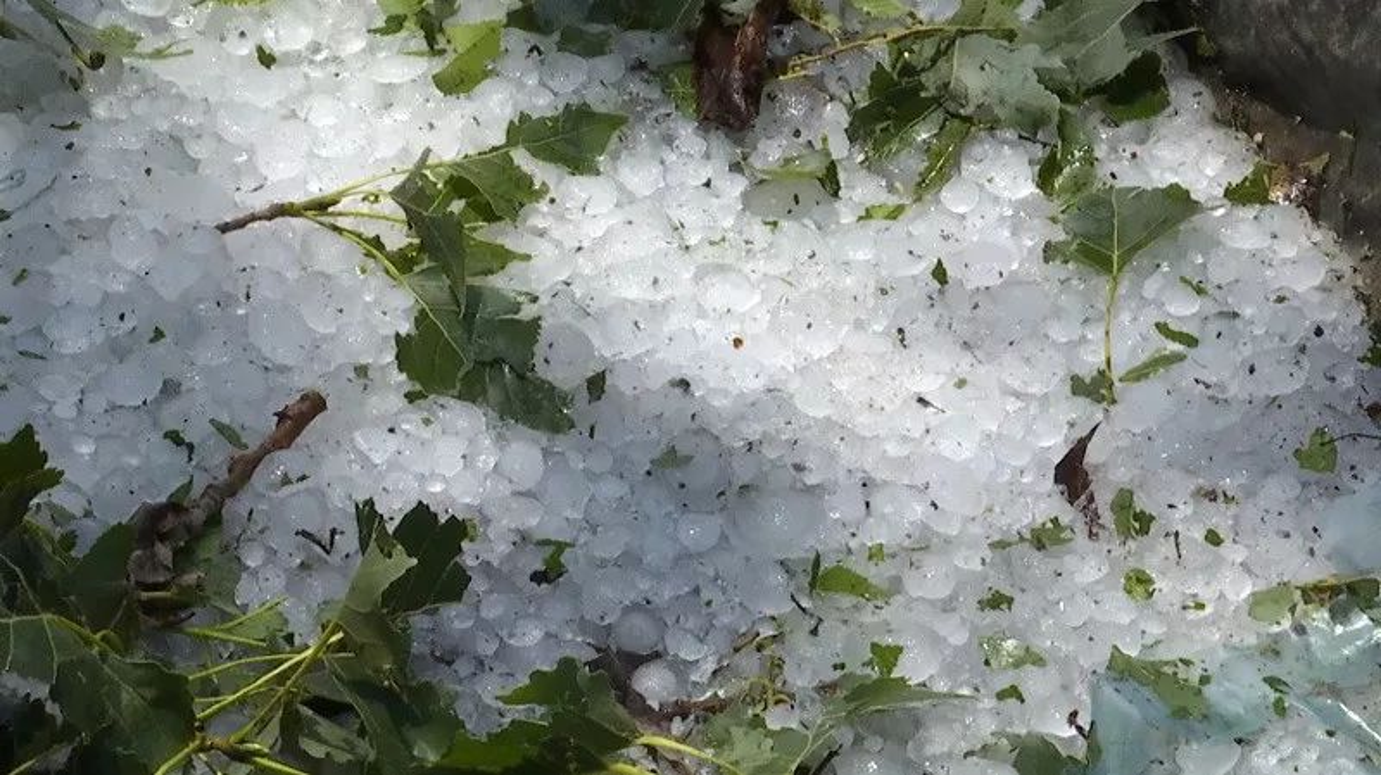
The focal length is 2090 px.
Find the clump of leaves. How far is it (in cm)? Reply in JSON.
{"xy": [456, 261], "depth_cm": 70.4}
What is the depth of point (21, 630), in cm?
62.6
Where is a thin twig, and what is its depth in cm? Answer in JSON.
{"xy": [280, 213], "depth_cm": 72.5}
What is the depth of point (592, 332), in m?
0.72
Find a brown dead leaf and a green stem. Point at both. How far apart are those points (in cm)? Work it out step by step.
Brown dead leaf: pixel (1079, 482), depth ≈ 73.2 cm
Green stem: pixel (877, 40), depth ≈ 76.3 cm
Difference in the image plane ≈ 17.4 cm
Depth difference = 76.3 - 73.2 = 3.1 cm
Distance = √(difference in the image plane² + depth difference²) = √(17.4² + 3.1²) = 17.7 cm
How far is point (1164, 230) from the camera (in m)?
0.74
